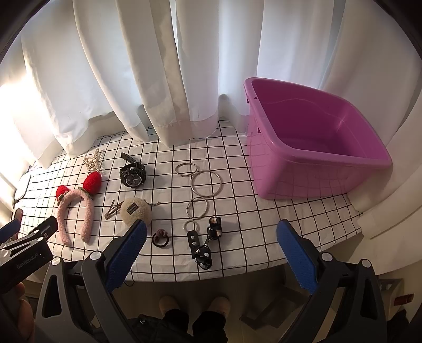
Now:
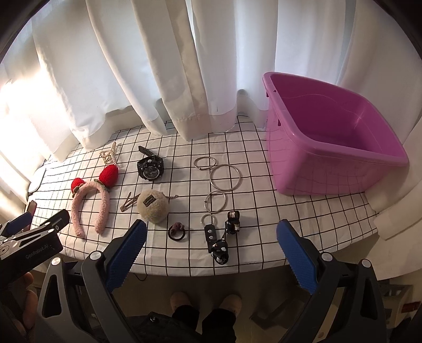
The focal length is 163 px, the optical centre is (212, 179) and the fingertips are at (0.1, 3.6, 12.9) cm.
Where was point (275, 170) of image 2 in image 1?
[256, 175]
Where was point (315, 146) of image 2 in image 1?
[294, 154]
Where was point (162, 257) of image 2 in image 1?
[147, 264]
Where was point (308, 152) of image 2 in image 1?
[288, 160]
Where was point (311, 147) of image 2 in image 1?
[290, 155]
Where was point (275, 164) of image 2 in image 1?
[256, 169]
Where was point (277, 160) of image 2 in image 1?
[258, 165]
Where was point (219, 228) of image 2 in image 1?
[201, 233]
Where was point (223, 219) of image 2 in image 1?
[205, 225]
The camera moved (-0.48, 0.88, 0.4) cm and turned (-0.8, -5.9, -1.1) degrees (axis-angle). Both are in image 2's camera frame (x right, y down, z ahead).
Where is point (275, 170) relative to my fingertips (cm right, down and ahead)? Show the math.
Match in image 1: (256, 175)
Lens distortion: small
Without the rotation = (256, 175) rotated by (0.8, 5.9, 1.1) degrees = (275, 174)
Disparity in y = 174 - 170 = 4 px, too small to triangulate
Estimated depth: about 34.4 cm
Right of the camera: about 14.2 cm
Down from the camera: about -2.1 cm
Offset = (right, down, depth) - fingertips = (14.2, -2.1, 34.4) - (0.1, 3.6, 12.9) = (14.1, -5.7, 21.5) cm
Between the fingers? no
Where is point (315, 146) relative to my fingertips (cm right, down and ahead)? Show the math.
Match in image 1: (294, 154)
Lens distortion: too large to triangulate
Estimated depth: about 17.1 cm
Right of the camera: about 12.9 cm
Down from the camera: about -4.1 cm
Offset = (right, down, depth) - fingertips = (12.9, -4.1, 17.1) - (0.1, 3.6, 12.9) = (12.8, -7.7, 4.2) cm
Between the fingers? no
